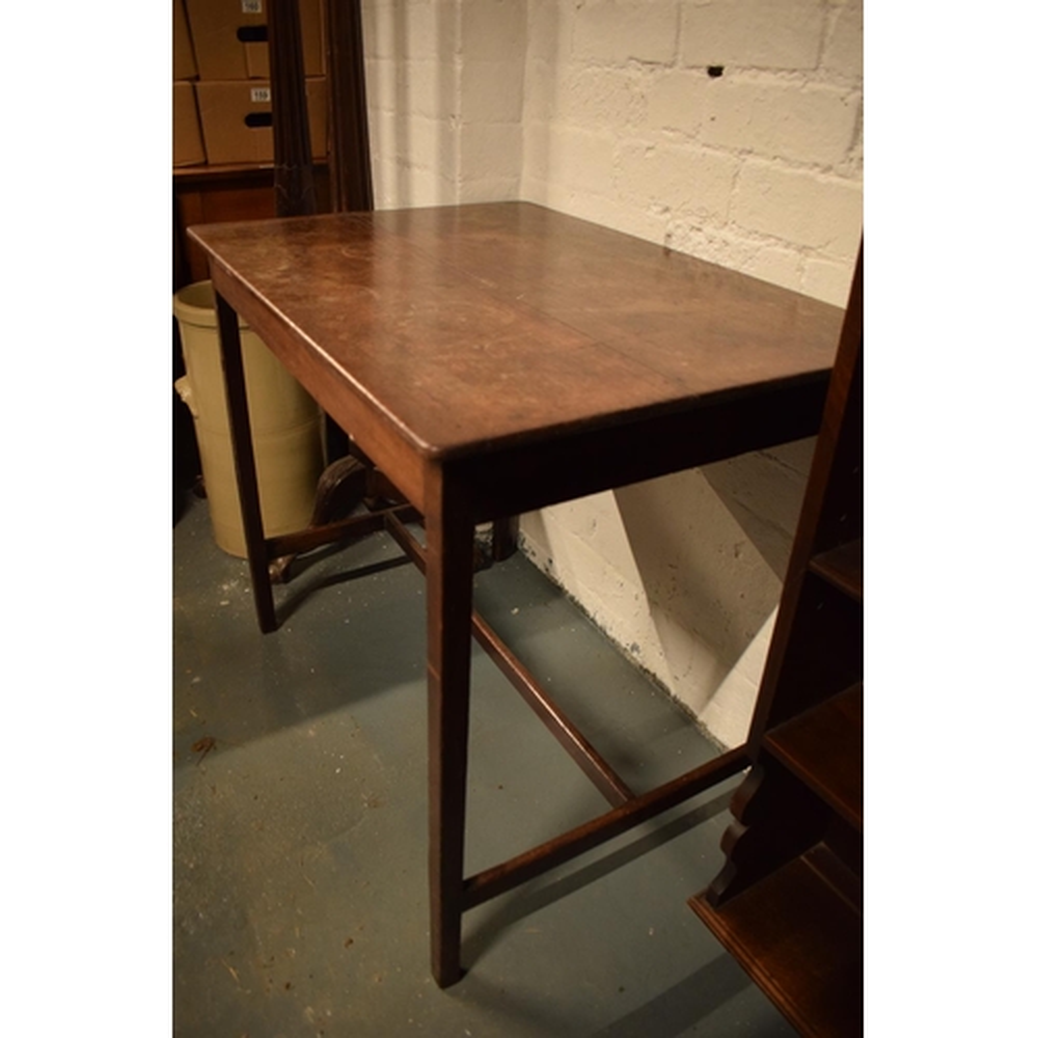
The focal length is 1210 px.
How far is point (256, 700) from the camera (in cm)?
225.0
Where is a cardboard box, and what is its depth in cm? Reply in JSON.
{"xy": [252, 119], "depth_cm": 278.4}
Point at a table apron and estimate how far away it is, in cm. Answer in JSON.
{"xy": [638, 451], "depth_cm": 151.6}
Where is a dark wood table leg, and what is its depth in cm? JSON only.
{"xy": [447, 713], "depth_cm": 155.7}
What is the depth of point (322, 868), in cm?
193.7
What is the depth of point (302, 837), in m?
1.98
